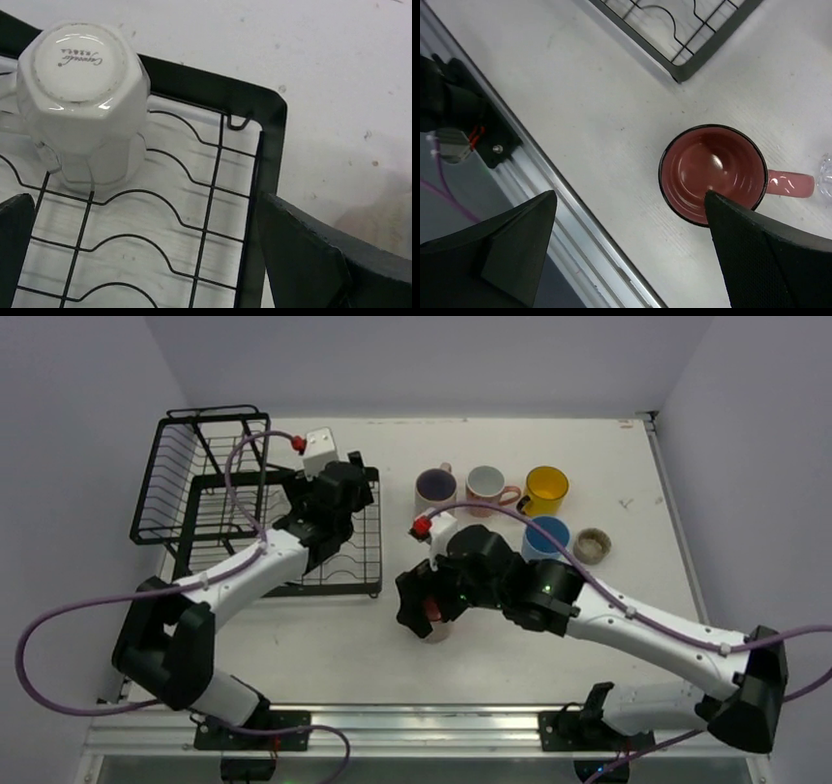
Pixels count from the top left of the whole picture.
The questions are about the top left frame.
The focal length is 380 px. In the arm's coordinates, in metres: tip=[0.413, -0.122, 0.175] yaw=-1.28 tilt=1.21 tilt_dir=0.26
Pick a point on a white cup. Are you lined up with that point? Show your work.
White cup: at (79, 100)
Going straight down, the gripper lands at: (132, 264)
Gap right in the image ≈ -0.030 m
Gap up in the image ≈ 0.062 m
Image right, in the arm's axes = (cos(yaw), sin(yaw)) = (cos(-1.28), sin(-1.28)) = (0.287, -0.958)
Image up, in the arm's axes = (-sin(yaw), cos(yaw)) = (0.958, 0.287)
Move = gap right · image right + gap up · image up = -0.030 · (0.287, -0.958) + 0.062 · (0.958, 0.287) = (0.051, 0.047) m
New position = tip + move = (0.413, -0.122) + (0.051, 0.047) = (0.464, -0.075) m
Length of the move = √(0.051² + 0.047²) = 0.069 m
Lined up (within 0.02 m)? 0.069 ≥ 0.02, so no
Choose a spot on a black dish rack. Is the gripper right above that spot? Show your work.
Black dish rack: at (268, 168)
Going straight down, the gripper lands at: (132, 264)
Gap right in the image ≈ 0.098 m
Gap up in the image ≈ 0.066 m
Image right, in the arm's axes = (cos(yaw), sin(yaw)) = (cos(-1.28), sin(-1.28)) = (0.287, -0.958)
Image up, in the arm's axes = (-sin(yaw), cos(yaw)) = (0.958, 0.287)
Move = gap right · image right + gap up · image up = 0.098 · (0.287, -0.958) + 0.066 · (0.958, 0.287) = (0.091, -0.075) m
New position = tip + move = (0.413, -0.122) + (0.091, -0.075) = (0.504, -0.197) m
Length of the move = √(0.091² + (-0.075)²) = 0.118 m
Lined up (within 0.02 m)? 0.118 ≥ 0.02, so no
